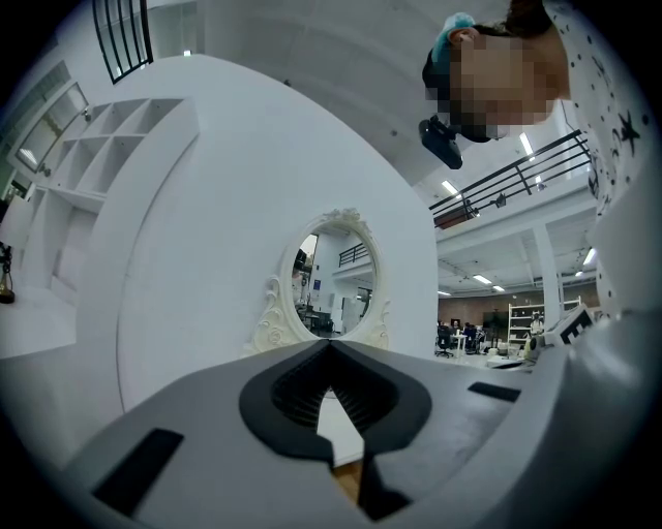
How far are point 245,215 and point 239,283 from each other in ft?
1.011

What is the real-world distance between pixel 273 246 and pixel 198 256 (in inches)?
13.05

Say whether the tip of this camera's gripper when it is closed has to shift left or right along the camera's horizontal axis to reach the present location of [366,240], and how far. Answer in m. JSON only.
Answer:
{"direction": "right", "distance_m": 0.191}

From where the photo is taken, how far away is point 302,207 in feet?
2.482

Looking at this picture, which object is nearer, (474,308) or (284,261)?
(284,261)

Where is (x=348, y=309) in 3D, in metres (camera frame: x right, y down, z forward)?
(0.088, 0.222, 0.756)

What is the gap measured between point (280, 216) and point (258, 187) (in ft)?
0.642

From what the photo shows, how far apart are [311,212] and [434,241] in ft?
3.601

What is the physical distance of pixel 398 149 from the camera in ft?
12.432

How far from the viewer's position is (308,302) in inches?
26.72

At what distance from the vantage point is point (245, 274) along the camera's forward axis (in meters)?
0.607

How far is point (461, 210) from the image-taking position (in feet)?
9.828

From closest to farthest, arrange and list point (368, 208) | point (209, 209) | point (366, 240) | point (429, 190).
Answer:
point (209, 209) → point (366, 240) → point (368, 208) → point (429, 190)

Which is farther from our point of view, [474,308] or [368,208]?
[474,308]

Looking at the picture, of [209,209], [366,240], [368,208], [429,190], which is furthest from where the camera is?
[429,190]

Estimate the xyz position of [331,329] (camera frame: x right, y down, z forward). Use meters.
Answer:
(0.006, 0.300, 0.698)

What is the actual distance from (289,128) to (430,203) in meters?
5.687

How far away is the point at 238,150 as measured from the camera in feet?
2.207

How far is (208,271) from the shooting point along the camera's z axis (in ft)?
1.806

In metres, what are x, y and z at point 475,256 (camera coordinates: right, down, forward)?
(3.522, -0.198, 2.998)

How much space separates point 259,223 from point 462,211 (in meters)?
4.299

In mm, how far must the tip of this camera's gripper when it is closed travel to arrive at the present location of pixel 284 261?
569

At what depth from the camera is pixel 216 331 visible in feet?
1.715

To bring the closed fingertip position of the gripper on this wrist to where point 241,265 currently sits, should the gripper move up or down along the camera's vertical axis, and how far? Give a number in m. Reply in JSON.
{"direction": "up", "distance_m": 0.053}

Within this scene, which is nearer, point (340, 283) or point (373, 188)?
point (340, 283)

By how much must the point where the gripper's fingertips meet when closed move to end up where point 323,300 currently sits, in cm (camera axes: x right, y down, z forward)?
(-4.1, 11.1, 60.3)

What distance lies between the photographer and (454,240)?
3.065 m
